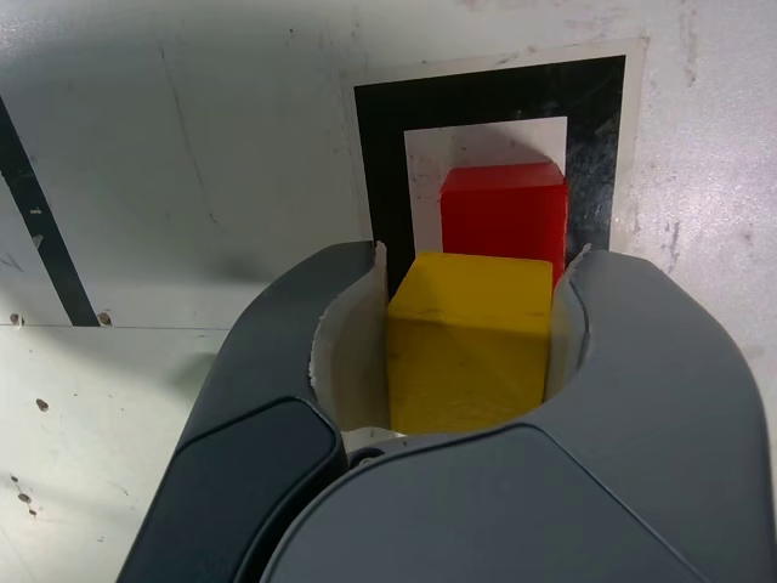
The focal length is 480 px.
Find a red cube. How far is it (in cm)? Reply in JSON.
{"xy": [504, 213], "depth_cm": 15.5}
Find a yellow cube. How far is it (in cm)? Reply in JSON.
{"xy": [468, 341], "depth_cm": 11.3}
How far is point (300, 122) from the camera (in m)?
0.195
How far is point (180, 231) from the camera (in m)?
0.231
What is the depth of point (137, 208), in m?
0.231
